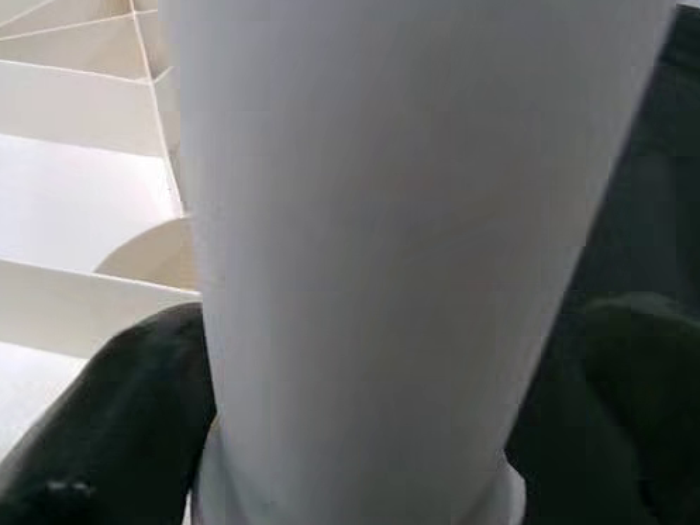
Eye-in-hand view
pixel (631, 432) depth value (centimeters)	7.8
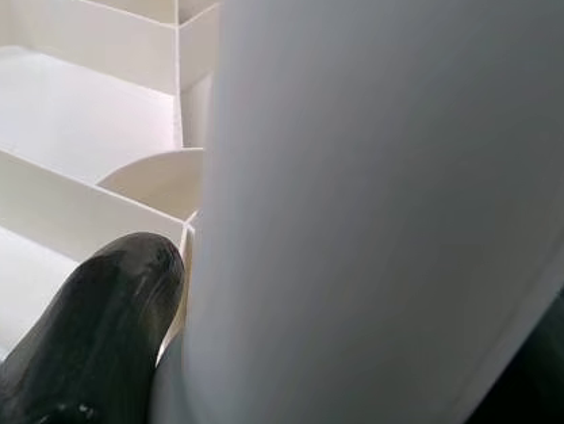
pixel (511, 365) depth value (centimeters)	6.2
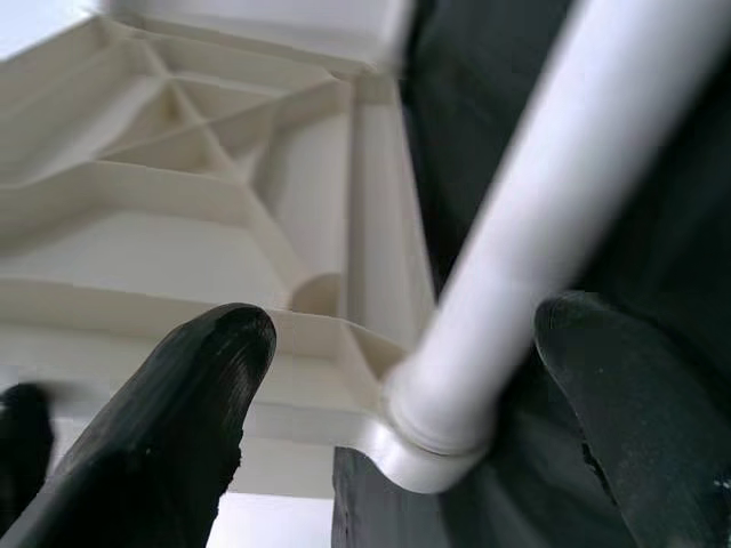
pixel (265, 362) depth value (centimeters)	9.5
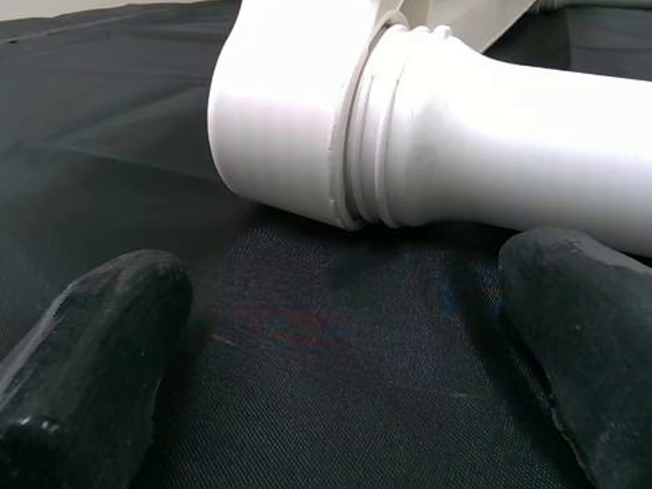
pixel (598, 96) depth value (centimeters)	10.2
